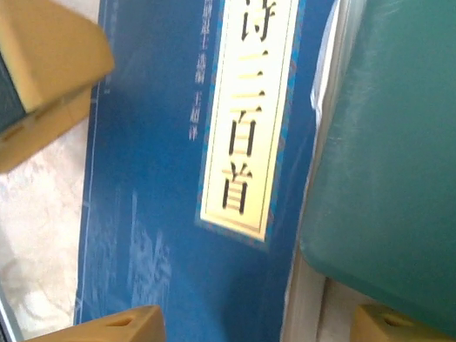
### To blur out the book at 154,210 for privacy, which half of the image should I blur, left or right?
Left

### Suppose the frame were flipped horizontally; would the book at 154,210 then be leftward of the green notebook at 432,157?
No

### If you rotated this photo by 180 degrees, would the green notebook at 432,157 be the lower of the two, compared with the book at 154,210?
Yes

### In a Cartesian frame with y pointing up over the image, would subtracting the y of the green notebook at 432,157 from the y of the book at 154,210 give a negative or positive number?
Negative

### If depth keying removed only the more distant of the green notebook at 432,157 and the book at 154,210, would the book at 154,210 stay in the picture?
No

